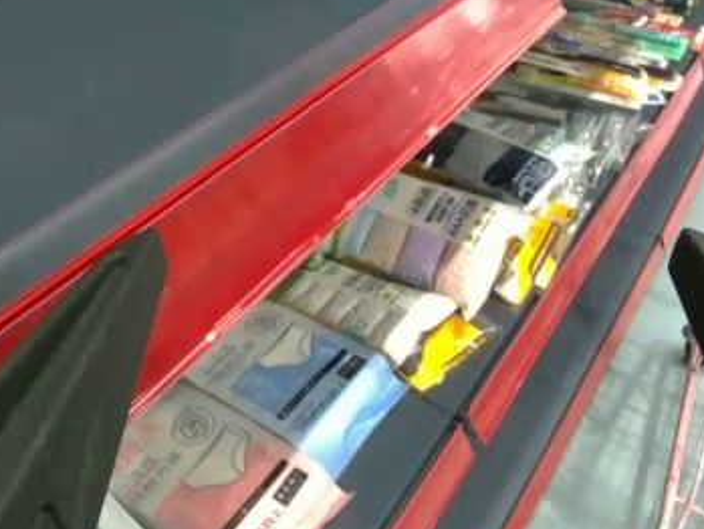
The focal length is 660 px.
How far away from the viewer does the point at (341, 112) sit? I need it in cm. I'd estimate 21.4 centimeters.
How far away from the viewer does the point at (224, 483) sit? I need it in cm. I'd estimate 53.1 centimeters.
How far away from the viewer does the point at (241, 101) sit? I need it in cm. I'd estimate 19.2 centimeters.
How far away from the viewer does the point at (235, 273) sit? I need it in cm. I'd estimate 18.4 centimeters.
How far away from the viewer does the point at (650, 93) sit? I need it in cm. I'd estimate 98.4 centimeters.
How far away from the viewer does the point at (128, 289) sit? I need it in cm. I'd estimate 11.2 centimeters.
